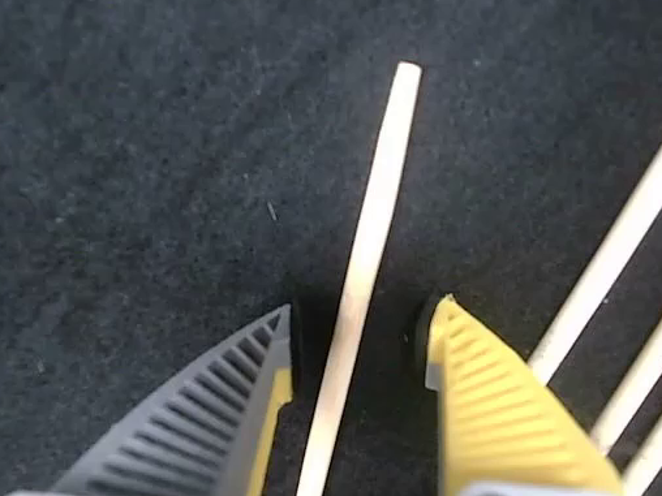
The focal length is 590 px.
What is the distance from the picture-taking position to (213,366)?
0.343 feet

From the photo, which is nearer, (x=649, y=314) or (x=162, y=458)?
(x=162, y=458)

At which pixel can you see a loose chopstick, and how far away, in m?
(381, 168), 0.112 m

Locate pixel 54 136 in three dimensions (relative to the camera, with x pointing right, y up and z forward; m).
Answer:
(-0.049, 0.020, 0.106)

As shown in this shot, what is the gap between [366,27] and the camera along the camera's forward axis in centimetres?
10.2

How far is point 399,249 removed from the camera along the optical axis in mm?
119

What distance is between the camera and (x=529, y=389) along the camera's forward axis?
9.9 cm

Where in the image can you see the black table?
(125, 124)

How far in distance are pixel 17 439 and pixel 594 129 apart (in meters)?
0.135

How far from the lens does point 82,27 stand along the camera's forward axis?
0.099m

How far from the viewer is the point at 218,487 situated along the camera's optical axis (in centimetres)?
8.2

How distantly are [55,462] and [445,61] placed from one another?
0.387 feet

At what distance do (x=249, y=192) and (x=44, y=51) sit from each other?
42mm

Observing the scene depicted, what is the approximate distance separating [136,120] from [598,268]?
96mm

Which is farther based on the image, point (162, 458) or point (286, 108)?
point (286, 108)

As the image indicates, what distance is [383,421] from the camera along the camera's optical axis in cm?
13.5

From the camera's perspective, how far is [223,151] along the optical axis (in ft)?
0.357

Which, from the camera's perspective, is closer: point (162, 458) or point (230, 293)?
point (162, 458)

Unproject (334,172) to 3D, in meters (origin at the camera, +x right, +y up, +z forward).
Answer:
(0.001, 0.014, 0.112)
